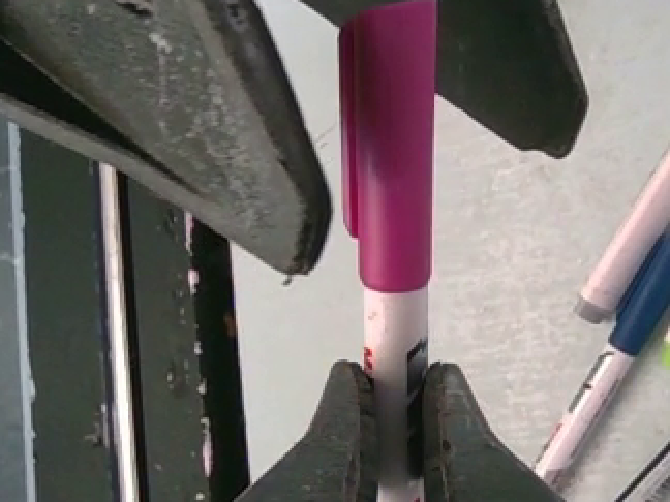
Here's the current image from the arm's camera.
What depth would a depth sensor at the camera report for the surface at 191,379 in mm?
401 millimetres.
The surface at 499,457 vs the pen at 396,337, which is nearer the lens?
The surface at 499,457.
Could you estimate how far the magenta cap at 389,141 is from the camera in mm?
124 millimetres.
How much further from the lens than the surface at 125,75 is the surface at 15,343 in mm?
356 millimetres.
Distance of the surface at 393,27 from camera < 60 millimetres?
No.
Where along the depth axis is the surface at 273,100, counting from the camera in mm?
106 millimetres.
